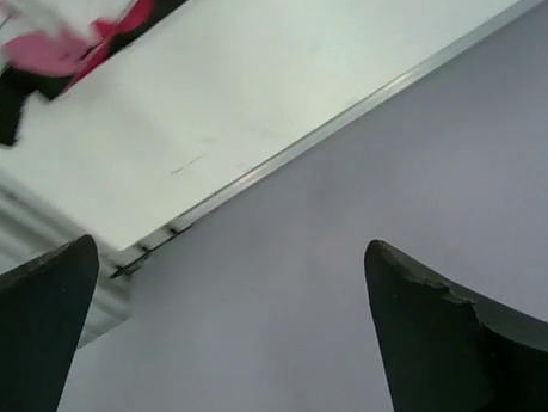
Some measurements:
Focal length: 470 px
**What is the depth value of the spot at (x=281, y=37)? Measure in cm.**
Estimated at 25.7 centimetres.

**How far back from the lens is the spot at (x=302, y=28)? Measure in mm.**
The spot at (x=302, y=28) sits about 255 millimetres away.

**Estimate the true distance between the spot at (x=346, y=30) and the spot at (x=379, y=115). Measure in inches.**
Roughly 3.0 inches.

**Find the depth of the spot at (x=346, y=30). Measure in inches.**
The depth is 10.3 inches.

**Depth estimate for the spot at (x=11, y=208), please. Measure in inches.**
The spot at (x=11, y=208) sits about 11.8 inches away.

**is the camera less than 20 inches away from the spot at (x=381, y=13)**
Yes.

